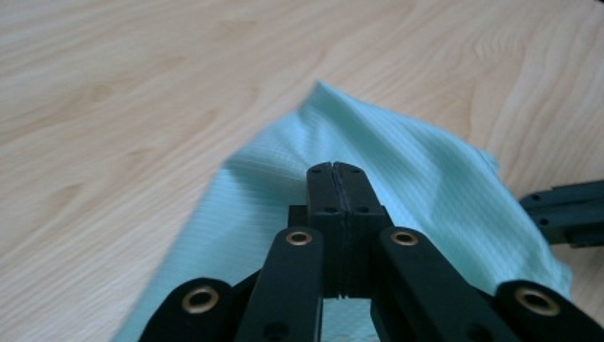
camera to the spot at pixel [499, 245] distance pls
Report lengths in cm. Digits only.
13.9
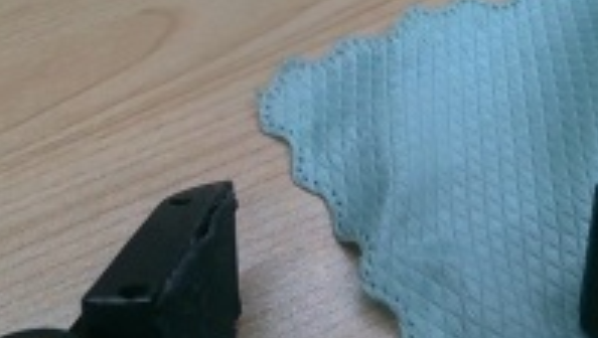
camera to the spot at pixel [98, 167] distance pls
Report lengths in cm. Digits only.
12.5
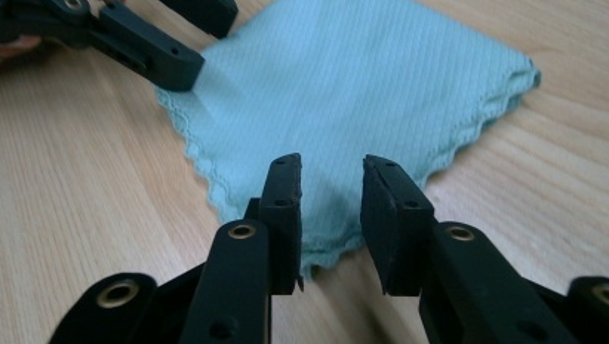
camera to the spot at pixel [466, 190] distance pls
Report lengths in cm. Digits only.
11.5
